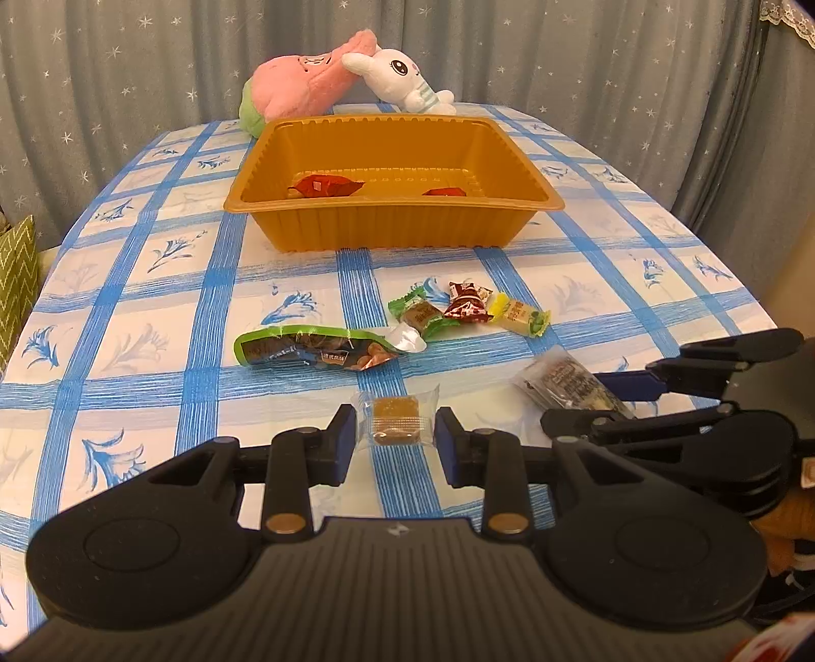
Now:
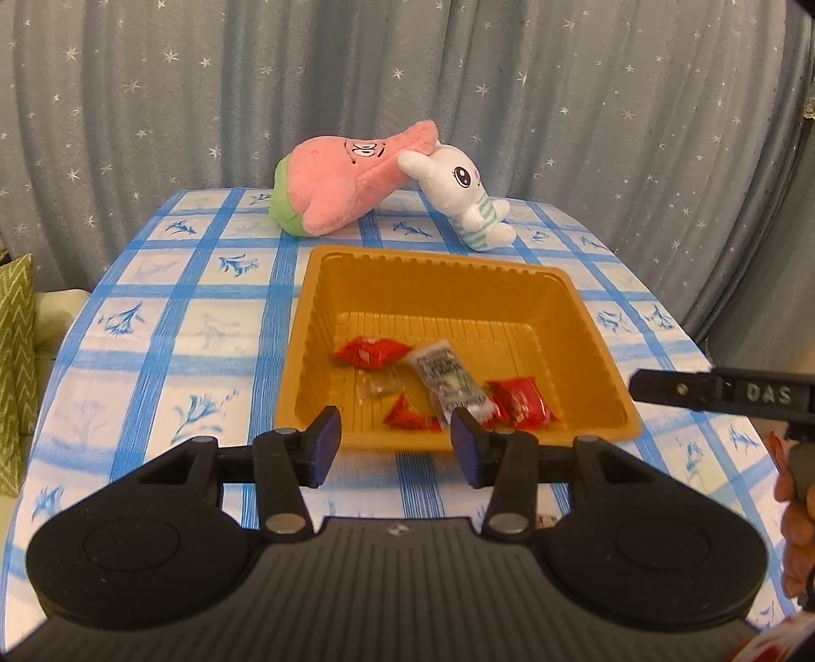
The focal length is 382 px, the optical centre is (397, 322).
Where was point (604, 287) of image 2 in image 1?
[551, 153]
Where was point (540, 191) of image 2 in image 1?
[495, 97]
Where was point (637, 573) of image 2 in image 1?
on the gripper
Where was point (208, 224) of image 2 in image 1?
[188, 146]
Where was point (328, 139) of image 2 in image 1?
[284, 58]
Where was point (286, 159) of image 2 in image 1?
[250, 79]
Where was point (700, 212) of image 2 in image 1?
[664, 113]
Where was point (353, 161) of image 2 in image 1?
[305, 69]
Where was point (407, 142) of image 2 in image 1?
[349, 48]
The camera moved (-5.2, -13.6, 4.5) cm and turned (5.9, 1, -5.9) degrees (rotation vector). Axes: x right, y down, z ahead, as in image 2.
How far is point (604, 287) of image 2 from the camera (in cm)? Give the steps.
In image 1: (551, 153)
Lens distortion: too large to triangulate
Depth ≈ 51.1 cm
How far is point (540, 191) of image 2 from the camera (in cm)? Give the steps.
In image 1: (495, 97)
Lens distortion: too large to triangulate
Depth ≈ 79.3 cm
